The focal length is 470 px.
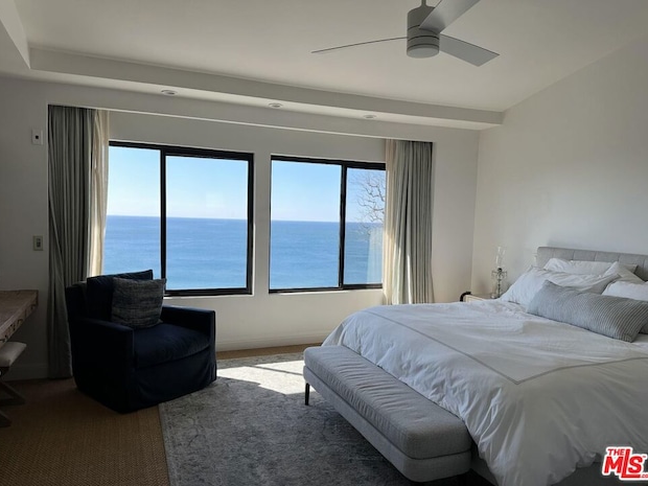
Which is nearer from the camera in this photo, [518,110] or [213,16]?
[213,16]

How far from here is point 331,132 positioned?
16.1ft

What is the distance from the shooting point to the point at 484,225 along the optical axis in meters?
5.54

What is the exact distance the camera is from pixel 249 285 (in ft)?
16.1

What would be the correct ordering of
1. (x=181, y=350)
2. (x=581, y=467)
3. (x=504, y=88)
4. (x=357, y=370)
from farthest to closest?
1. (x=504, y=88)
2. (x=181, y=350)
3. (x=357, y=370)
4. (x=581, y=467)

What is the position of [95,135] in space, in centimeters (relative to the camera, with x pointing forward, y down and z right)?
(411, -95, -201)

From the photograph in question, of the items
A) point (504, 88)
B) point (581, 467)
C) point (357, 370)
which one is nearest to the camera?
point (581, 467)

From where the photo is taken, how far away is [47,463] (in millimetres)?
2623

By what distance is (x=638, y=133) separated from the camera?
385 centimetres

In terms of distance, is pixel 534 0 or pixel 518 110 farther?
pixel 518 110

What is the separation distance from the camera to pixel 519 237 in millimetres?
5024

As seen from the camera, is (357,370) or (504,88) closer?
(357,370)

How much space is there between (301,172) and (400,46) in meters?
1.89

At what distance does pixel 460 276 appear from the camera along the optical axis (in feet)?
18.6

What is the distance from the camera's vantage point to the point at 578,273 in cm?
394

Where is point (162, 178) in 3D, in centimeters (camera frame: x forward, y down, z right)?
(457, -64, -158)

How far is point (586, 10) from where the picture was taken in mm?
3340

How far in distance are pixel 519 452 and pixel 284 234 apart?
11.7 ft

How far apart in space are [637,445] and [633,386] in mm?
279

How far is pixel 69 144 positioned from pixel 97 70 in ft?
2.47

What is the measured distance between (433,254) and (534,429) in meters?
3.56

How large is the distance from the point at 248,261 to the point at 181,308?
1098mm

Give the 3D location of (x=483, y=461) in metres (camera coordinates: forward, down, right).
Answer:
(2.20, 1.03, 0.75)
